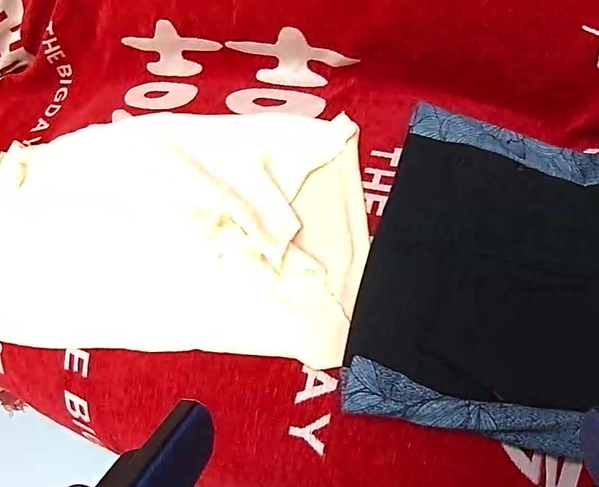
| depth offset point 128,188 relative to point 266,402 | 121 mm |
| point 214,377 distance from viewpoint | 425 mm |
| point 59,68 depth from viewpoint | 728 mm |
| point 343,151-point 531,372 closer to camera | Point 531,372 |
| point 328,8 ↔ point 531,372 distance | 512 mm |
| point 328,8 depth value | 540 mm |
